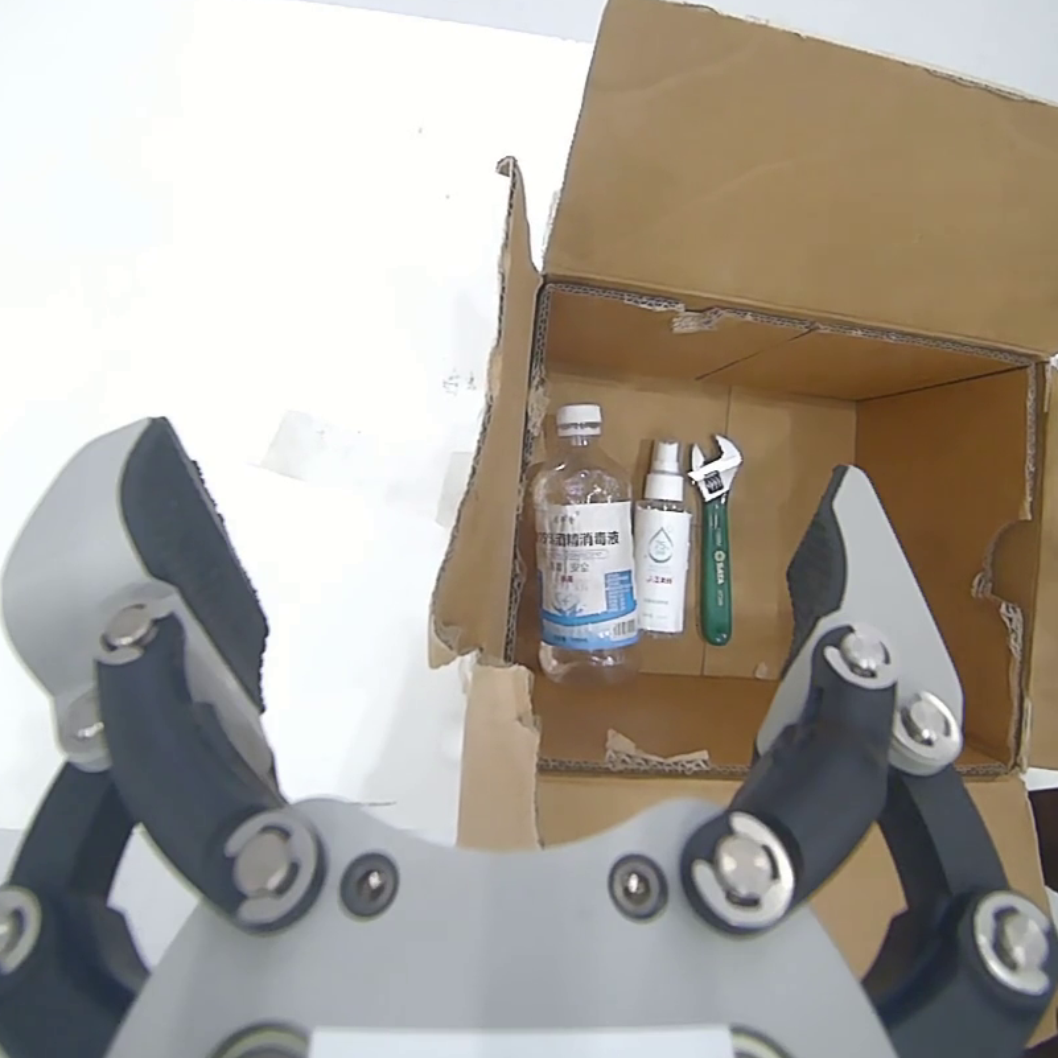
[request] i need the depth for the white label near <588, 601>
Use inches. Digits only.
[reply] 15.4
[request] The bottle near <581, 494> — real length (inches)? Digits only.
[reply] 6.9
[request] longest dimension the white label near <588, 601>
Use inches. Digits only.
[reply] 3.5
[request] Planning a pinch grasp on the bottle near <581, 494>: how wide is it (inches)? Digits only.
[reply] 2.3
